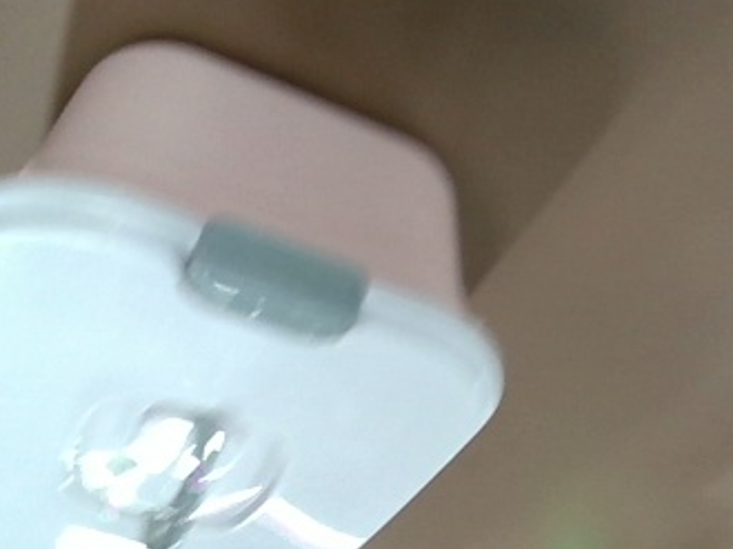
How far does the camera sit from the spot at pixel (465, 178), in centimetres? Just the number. 48.8
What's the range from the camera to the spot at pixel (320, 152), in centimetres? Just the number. 41.6
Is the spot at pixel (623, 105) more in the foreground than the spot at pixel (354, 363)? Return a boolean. false
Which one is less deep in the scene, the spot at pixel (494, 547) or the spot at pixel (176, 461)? spot at pixel (176, 461)
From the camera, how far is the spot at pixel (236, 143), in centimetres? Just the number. 39.0
